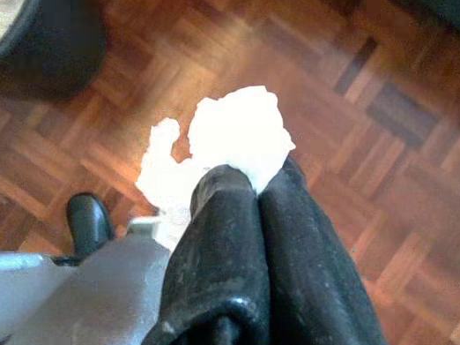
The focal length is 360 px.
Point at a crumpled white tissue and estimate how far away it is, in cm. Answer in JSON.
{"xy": [221, 144], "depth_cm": 9.2}
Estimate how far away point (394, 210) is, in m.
0.663
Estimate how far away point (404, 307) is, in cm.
66.7
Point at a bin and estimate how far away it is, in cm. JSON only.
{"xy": [20, 26], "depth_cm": 35.9}
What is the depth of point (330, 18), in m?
0.652
